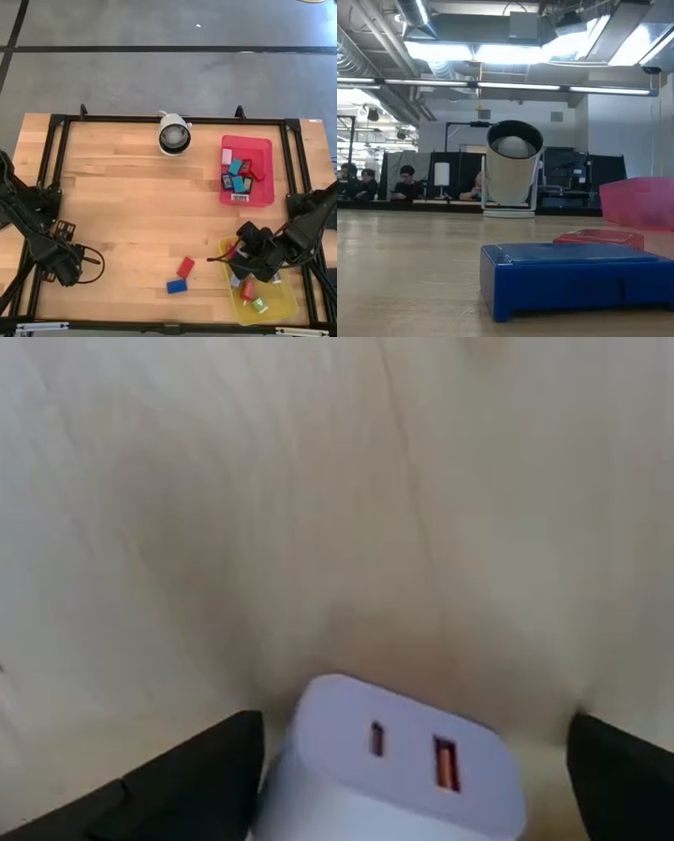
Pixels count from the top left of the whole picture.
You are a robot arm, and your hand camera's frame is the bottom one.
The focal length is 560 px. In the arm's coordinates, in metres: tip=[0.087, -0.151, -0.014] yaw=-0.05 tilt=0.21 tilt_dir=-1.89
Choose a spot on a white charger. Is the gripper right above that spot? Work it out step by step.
White charger: pixel (383, 815)
Where the gripper would land: (413, 737)
Offset right in the picture ≈ -0.005 m
Offset up in the picture ≈ 0.005 m (measured in the arm's xy plane; from this camera angle, the point appears below the landing spot)
Picture right, in the arm's axes = (cos(yaw), sin(yaw)) = (cos(-0.05), sin(-0.05)) = (0.999, -0.050)
Picture up, in the arm's axes = (-sin(yaw), cos(yaw)) = (0.050, 0.999)
Move = offset right · picture right + offset up · picture up = -0.005 · (0.999, -0.050) + 0.005 · (0.050, 0.999) = (-0.005, 0.005) m
New position = tip + move = (0.087, -0.151) + (-0.005, 0.005) = (0.082, -0.146) m
Distance to move = √((-0.005)² + 0.005²) = 0.007 m
Lined up (within 0.02 m)? 0.007 < 0.02, so yes
